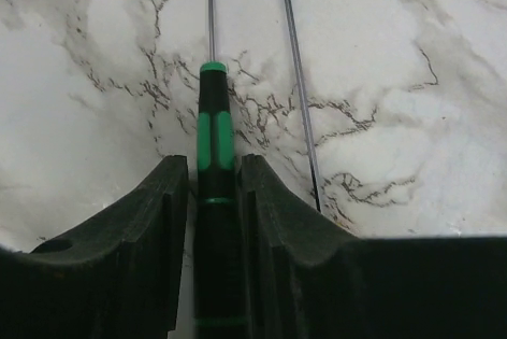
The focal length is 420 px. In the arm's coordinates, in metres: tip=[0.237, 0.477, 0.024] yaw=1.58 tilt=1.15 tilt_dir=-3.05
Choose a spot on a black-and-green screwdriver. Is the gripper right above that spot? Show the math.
Black-and-green screwdriver: at (219, 281)
Going straight down, the gripper lands at: (215, 166)
Offset right in the image ~ 0.004 m
Offset up in the image ~ -0.037 m
Image right, in the arm's axes = (cos(yaw), sin(yaw)) = (cos(1.58), sin(1.58)) = (-0.009, 1.000)
Image up, in the arm's axes = (-sin(yaw), cos(yaw)) = (-1.000, -0.009)
Move = offset right * image right + offset up * image up = 0.004 * (-0.009, 1.000) + (-0.037) * (-1.000, -0.009) = (0.037, 0.004) m
Target = tip + move = (0.237, 0.477) + (0.037, 0.004) = (0.274, 0.481) m
Distance to move = sqrt(0.037**2 + 0.004**2) = 0.037 m
Lined up (within 0.02 m)? 0.037 >= 0.02, so no
